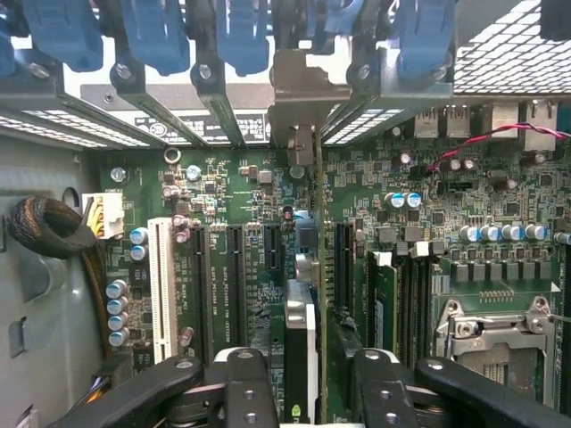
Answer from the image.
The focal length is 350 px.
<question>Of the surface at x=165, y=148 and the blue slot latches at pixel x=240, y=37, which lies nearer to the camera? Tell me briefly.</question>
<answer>Going with the blue slot latches at pixel x=240, y=37.</answer>
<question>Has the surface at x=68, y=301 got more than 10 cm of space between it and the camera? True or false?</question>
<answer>true</answer>
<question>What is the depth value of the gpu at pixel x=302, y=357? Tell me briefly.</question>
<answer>Depth: 13.4 cm.</answer>
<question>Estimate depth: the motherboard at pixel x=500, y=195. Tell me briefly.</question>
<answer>About 20.8 cm from the camera.</answer>
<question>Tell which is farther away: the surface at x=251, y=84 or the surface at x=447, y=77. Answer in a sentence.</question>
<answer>It's the surface at x=251, y=84.</answer>
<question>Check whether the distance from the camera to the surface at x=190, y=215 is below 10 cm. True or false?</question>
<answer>false</answer>
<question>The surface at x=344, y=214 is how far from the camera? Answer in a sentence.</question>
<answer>I'd estimate 20.4 cm.</answer>
